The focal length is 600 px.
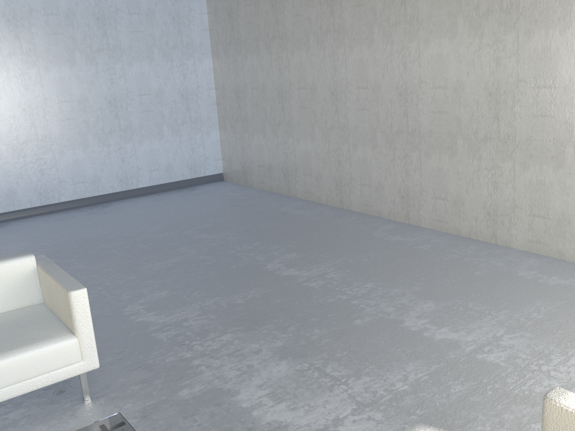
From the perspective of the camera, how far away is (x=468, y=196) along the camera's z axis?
517 cm

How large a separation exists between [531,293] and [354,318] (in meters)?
1.23

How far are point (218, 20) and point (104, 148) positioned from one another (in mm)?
2249

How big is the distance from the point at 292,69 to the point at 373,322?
3945 millimetres

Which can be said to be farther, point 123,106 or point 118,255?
point 123,106

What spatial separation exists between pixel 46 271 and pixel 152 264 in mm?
1913

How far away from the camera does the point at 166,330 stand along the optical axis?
383 centimetres

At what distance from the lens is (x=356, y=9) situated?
583 cm

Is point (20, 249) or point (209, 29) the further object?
point (209, 29)

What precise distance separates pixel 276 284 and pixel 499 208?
199 cm

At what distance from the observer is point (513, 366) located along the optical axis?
308cm

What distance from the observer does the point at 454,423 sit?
2.65 m

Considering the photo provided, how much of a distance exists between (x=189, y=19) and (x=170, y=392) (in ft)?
20.1

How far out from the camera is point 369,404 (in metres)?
2.85

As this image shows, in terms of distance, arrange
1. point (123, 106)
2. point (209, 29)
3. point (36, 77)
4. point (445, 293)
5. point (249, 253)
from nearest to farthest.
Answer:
point (445, 293)
point (249, 253)
point (36, 77)
point (123, 106)
point (209, 29)

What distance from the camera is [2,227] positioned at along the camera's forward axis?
6.88m

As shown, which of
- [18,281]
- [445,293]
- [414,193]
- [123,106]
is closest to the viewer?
[18,281]

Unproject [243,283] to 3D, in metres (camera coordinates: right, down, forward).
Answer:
(-0.34, 0.52, 4.56)

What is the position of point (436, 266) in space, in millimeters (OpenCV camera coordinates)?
(1161, 397, 4617)

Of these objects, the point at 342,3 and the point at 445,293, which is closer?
the point at 445,293

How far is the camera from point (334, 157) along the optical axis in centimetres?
658

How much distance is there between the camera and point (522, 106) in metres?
4.58

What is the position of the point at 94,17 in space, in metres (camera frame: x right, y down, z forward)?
(-2.33, -2.39, 7.33)
